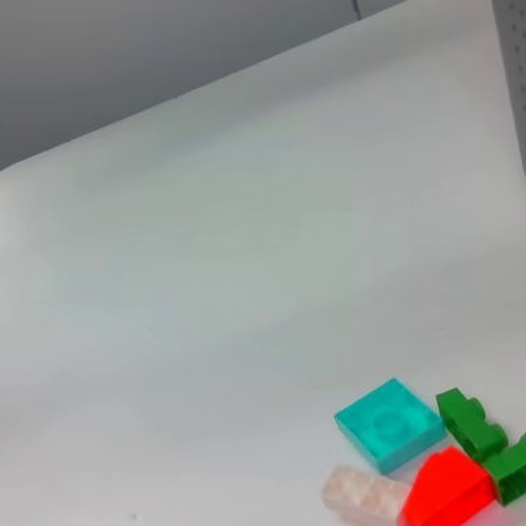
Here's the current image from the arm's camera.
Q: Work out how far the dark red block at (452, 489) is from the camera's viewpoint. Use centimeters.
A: 29.7 cm
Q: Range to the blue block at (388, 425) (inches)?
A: 13.2 in
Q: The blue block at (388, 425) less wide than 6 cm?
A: Yes
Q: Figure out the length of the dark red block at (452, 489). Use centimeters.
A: 3.3 cm
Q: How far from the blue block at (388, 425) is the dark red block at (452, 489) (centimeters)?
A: 4.2 cm
